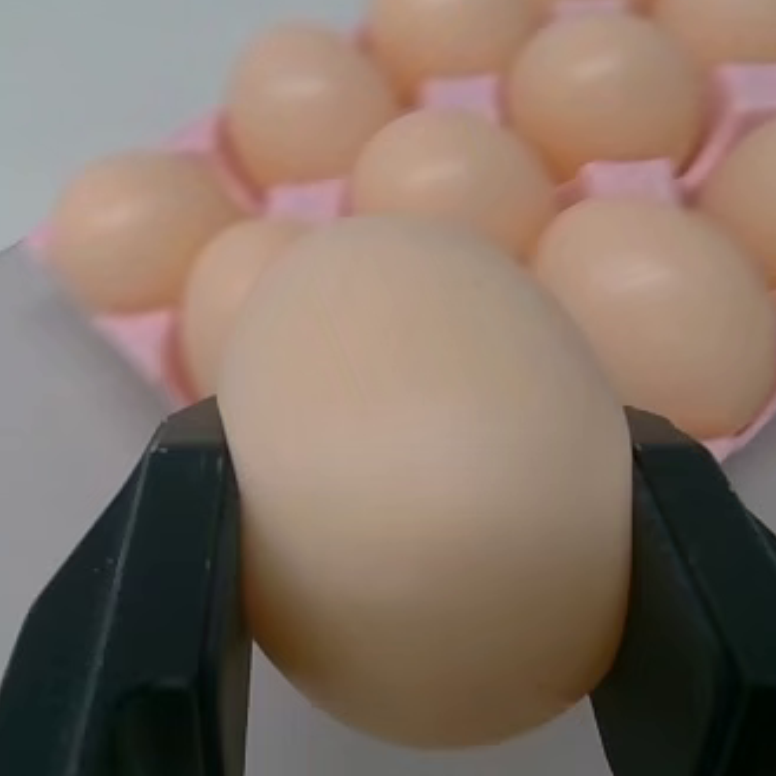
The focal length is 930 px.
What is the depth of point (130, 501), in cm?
7.5
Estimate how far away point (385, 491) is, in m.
0.072
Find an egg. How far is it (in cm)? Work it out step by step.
Pixel: (423, 421)
Endpoints: (241, 504), (629, 453)
Size in pixels = sqrt((629 - 241)^2 + (504 - 453)^2) = 391 px
Physical size: about 3.3 cm
Distance from the camera = focal length * physical size / size in pixels = 930 * 3.3 / 391 = 7.8 cm
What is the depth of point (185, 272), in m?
0.180
